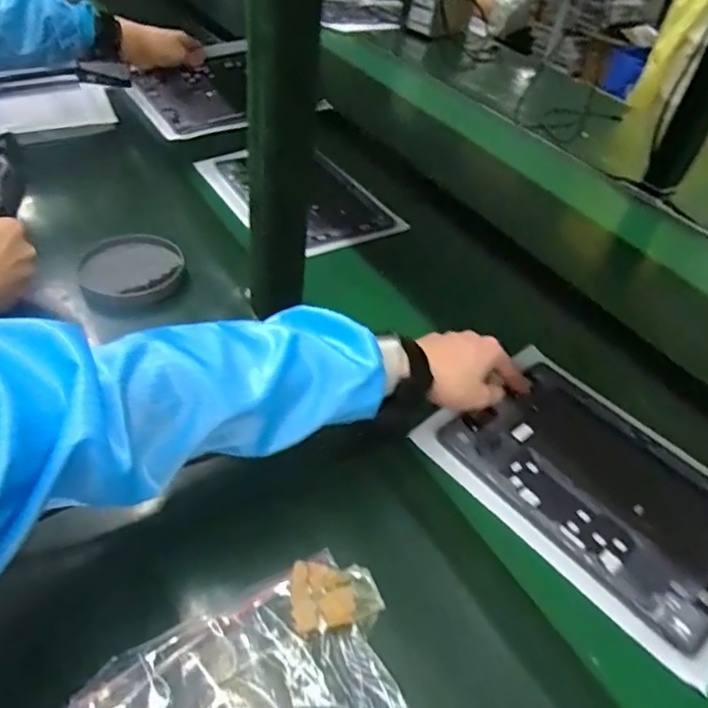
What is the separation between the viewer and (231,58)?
103.9 cm

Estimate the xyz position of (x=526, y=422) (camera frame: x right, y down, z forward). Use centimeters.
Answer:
(16.9, 6.7, 58.2)

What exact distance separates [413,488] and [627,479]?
0.653 feet

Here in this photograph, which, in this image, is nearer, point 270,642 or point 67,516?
point 270,642

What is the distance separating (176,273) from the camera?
2.211ft

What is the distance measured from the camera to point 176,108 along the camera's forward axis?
2.989ft

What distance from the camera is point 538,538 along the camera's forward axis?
0.492 metres

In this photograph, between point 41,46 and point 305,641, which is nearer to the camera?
point 305,641

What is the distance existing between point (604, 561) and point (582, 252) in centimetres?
70.5

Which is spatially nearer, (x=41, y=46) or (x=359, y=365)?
(x=359, y=365)

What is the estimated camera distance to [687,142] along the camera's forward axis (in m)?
0.935

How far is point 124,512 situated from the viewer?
473mm

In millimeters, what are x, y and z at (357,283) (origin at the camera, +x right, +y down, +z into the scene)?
(5, -93, 786)

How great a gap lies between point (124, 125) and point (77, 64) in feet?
0.334

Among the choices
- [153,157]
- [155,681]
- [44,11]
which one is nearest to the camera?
[155,681]

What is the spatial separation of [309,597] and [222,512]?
11.6 cm

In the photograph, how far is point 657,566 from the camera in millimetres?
482

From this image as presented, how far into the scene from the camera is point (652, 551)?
1.610 ft

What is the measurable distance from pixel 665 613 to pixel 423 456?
22.1 cm

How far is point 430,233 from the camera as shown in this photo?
0.809 meters

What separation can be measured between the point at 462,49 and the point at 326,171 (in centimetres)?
104.3

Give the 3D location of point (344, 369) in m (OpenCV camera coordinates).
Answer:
(-0.007, 0.011, 0.425)

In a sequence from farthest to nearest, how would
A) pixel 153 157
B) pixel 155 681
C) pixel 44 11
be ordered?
pixel 153 157, pixel 44 11, pixel 155 681
